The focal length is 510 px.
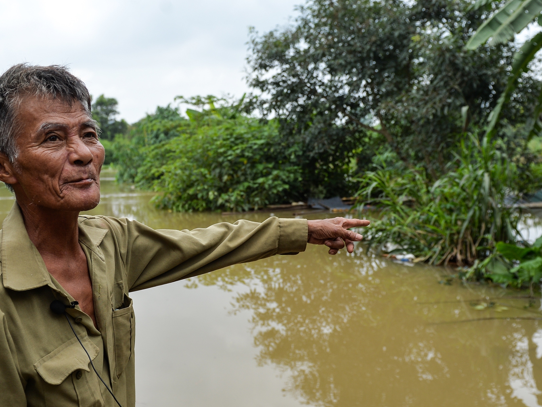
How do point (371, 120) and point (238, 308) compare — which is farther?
point (371, 120)

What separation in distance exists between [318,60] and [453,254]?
5.63 metres

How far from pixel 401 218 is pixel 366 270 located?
0.82 meters

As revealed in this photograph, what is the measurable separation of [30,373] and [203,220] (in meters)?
8.20

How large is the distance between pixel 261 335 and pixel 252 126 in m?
7.76

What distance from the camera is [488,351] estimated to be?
11.3 ft

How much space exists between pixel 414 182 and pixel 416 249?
866mm

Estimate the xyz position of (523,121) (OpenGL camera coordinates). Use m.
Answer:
(4.15, 1.34, -8.82)

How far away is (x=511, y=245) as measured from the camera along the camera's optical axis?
4.63 metres

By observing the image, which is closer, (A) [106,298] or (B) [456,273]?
(A) [106,298]

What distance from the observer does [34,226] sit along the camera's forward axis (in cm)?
118

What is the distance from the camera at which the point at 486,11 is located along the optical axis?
28.2 feet

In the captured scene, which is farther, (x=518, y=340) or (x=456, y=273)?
(x=456, y=273)

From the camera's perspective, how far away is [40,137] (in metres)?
1.13

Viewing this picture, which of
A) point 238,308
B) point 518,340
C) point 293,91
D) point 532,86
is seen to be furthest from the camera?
point 293,91

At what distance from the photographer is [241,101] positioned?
1089 cm

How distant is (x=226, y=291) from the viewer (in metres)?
4.90

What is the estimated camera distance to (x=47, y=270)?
3.56 feet

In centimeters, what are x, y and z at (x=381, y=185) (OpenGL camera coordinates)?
(125, 20, -595)

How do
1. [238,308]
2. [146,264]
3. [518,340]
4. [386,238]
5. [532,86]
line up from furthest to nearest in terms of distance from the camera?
[532,86], [386,238], [238,308], [518,340], [146,264]

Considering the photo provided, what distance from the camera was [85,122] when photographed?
1193 mm

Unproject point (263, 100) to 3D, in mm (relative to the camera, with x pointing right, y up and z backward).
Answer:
(-169, 2123, -10595)

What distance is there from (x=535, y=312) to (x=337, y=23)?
692 cm
